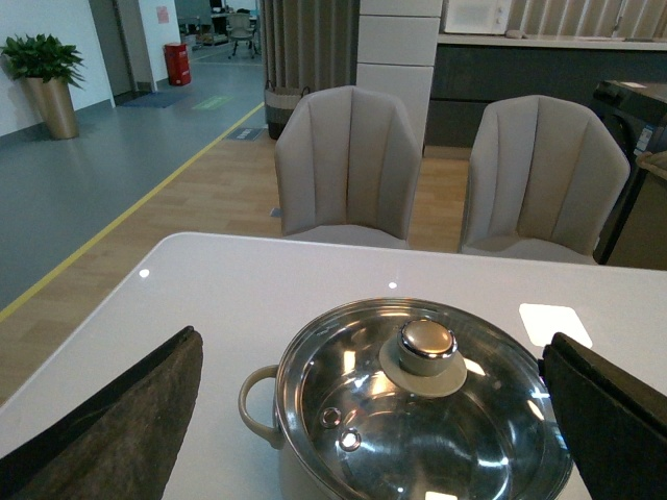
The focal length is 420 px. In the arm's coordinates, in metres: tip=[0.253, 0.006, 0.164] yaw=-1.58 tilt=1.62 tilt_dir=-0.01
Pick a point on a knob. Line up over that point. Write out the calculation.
Knob: at (427, 342)
Going straight down, the gripper lands: below the image
Error right in the image ≈ 0.069 m
Error up in the image ≈ 0.176 m
Image right, in the arm's axes = (cos(yaw), sin(yaw)) = (cos(-1.58), sin(-1.58)) = (-0.009, -1.000)
Image up, in the arm's axes = (-sin(yaw), cos(yaw)) = (1.000, -0.009)
Move = error right · image right + error up · image up = 0.069 · (-0.009, -1.000) + 0.176 · (1.000, -0.009) = (0.175, -0.071) m
Goal = tip + move = (0.253, 0.006) + (0.175, -0.071) = (0.428, -0.065) m
Length of the move = √(0.175² + (-0.071)²) = 0.189 m
Lined up before the move (within 0.02 m)? 0.189 ≥ 0.02, so no
